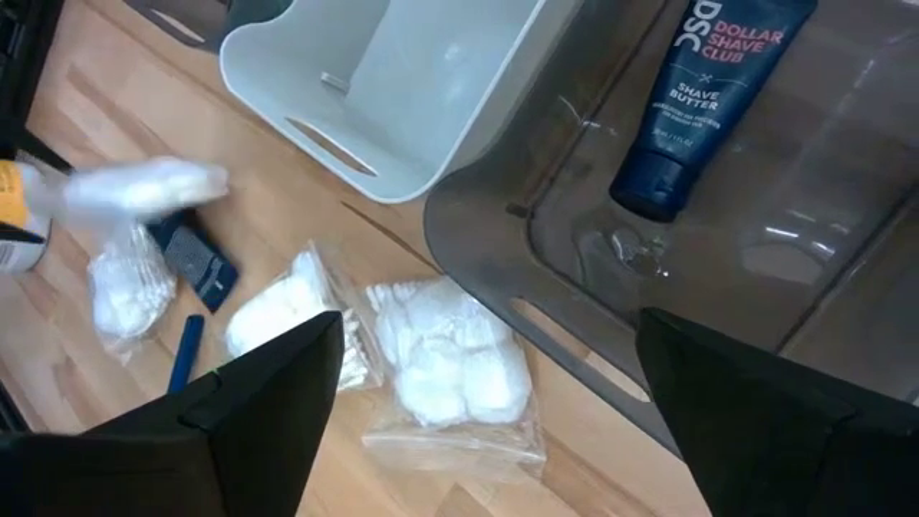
In the left-right direction, how far is the black tube from the fingers? Tell me briefly.
Something like 0.087 meters right.
How far should I advance the hand so its fingertips are level with the black tube? Tell me briefly.
About 0.101 meters.
From the gripper's perspective, how far above or below its aim is the black tube? Answer in a sentence.
Moving 0.054 meters up aligns it.
